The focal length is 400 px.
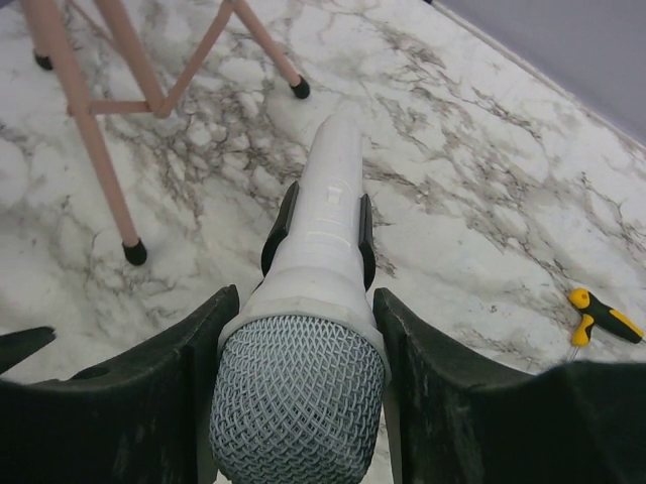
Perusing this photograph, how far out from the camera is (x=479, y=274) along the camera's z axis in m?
0.41

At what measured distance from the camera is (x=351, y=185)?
167 millimetres

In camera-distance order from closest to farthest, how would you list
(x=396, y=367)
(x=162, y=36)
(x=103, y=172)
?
(x=396, y=367) → (x=103, y=172) → (x=162, y=36)

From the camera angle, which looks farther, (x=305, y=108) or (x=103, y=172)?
(x=305, y=108)

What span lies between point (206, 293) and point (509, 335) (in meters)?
0.30

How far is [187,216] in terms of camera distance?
1.312ft

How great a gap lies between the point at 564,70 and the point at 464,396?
0.57 meters

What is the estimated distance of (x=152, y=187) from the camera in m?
0.41

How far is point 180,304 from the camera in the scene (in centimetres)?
37.2

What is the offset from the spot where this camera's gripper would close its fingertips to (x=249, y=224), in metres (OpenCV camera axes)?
(-0.072, -0.040, 0.254)

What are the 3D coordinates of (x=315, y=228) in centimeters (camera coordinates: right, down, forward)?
(-0.4, -0.6, 14.5)

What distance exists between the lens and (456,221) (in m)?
0.42

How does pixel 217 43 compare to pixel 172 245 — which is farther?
pixel 217 43

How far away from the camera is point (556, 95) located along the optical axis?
490 millimetres

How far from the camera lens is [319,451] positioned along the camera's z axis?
0.09 meters

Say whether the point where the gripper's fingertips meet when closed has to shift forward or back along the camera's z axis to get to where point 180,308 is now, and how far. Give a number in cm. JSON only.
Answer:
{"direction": "forward", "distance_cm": 22.2}

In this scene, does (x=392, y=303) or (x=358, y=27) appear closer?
(x=392, y=303)

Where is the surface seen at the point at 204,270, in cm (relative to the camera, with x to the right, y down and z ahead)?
(-11.8, 2.5, 38.4)

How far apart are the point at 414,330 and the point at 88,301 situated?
363 millimetres

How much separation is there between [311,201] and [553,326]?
0.35 meters

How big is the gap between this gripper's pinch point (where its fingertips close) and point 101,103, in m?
0.27

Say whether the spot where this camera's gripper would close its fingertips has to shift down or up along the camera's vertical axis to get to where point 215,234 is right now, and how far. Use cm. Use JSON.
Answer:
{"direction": "up", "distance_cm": 3.0}

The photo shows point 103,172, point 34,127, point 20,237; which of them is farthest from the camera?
point 34,127

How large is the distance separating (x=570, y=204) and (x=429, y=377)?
0.45m

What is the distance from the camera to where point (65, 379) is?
0.34 metres

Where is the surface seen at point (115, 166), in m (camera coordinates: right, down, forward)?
(-0.220, -0.082, 0.410)

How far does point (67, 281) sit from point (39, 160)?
0.14 m
